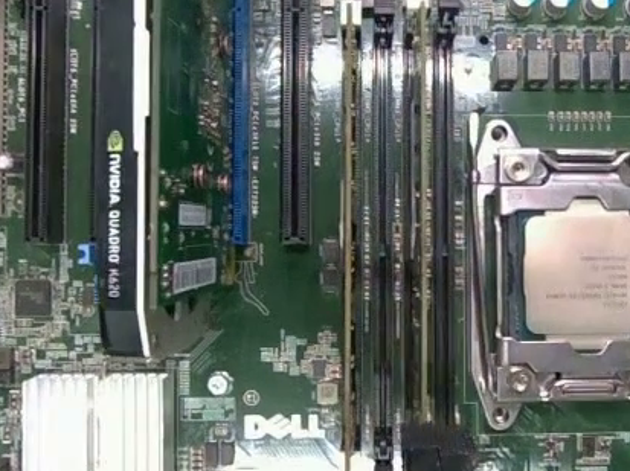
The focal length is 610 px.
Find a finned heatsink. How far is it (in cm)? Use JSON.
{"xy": [90, 421], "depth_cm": 18.8}
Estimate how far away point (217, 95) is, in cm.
17.4
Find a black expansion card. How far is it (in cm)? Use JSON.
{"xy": [122, 151], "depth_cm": 13.2}
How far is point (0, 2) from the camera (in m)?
0.20
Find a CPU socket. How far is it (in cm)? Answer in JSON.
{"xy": [592, 267], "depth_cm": 19.7}
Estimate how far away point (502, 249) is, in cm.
19.9
